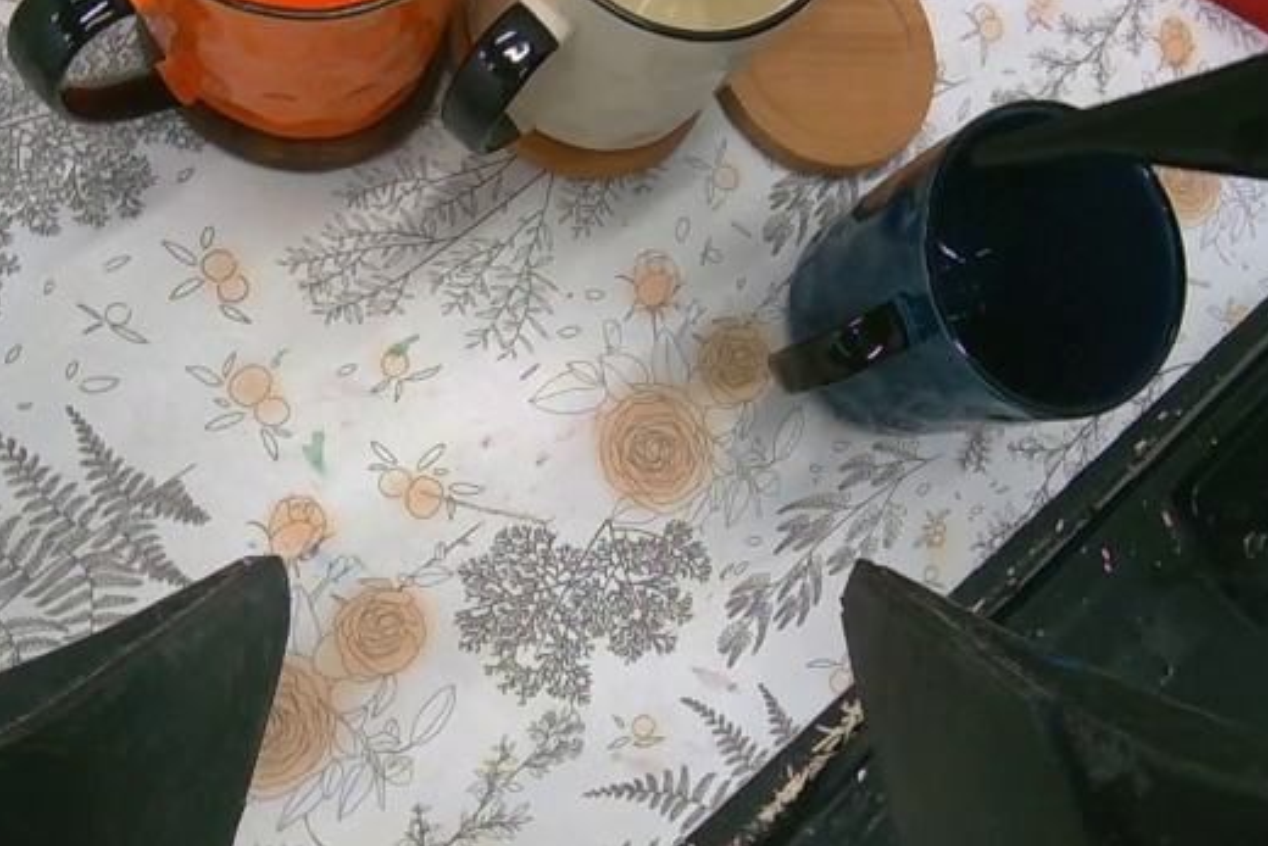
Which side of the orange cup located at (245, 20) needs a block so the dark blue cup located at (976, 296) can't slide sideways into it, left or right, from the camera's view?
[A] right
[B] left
A
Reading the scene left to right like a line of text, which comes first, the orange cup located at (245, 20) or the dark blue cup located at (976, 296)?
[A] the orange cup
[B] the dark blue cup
A
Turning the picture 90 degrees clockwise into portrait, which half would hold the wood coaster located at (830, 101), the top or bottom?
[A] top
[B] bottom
B
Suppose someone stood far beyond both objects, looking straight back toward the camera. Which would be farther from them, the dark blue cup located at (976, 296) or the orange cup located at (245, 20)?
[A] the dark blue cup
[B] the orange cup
B
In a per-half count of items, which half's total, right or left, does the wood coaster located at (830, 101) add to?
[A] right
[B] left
A
